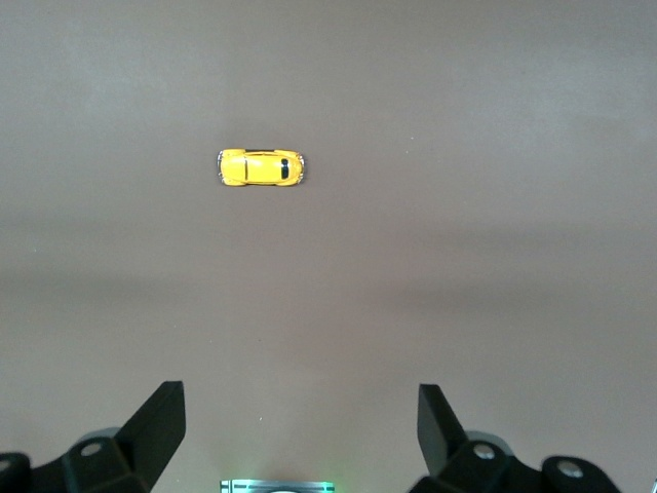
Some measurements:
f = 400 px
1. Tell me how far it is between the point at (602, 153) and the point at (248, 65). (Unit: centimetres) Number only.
49.3
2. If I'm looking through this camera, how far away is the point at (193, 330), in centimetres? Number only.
59.8
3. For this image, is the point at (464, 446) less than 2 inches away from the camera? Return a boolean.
False
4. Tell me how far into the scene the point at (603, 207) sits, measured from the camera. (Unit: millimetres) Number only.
566
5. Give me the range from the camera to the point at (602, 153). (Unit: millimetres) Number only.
545
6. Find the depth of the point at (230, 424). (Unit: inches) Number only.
25.3
